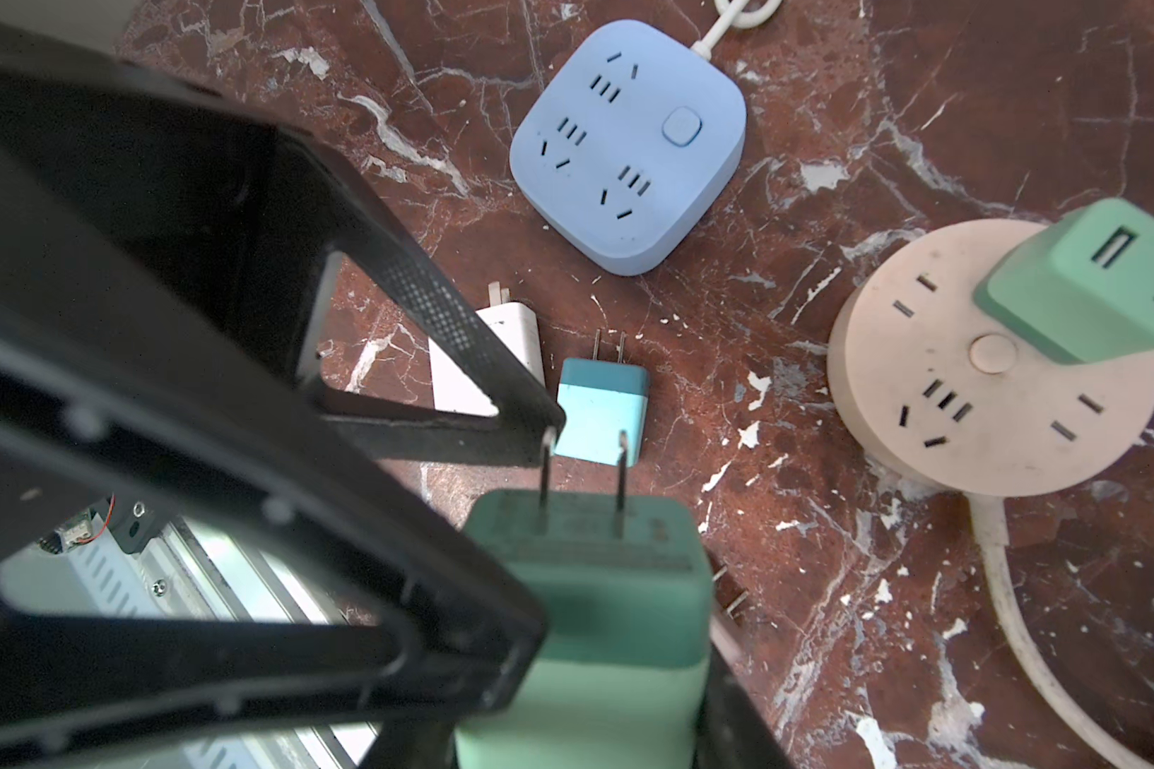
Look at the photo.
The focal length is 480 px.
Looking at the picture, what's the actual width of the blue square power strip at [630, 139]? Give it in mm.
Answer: Approximately 102 mm.
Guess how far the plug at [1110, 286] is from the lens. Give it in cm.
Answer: Approximately 13.8 cm.
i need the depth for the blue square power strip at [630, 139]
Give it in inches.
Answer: Approximately 9.1 in.
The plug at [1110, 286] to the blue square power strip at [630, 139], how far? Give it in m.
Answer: Approximately 0.178 m.
